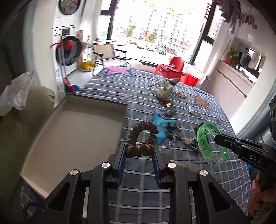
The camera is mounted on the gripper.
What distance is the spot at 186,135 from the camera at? 313 millimetres
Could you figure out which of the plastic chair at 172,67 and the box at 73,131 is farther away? the plastic chair
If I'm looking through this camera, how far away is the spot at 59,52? 703 millimetres
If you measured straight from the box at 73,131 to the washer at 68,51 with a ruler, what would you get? 1673 millimetres
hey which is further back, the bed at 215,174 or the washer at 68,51 the washer
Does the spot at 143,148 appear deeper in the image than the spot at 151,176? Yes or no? no
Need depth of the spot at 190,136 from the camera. 313 millimetres
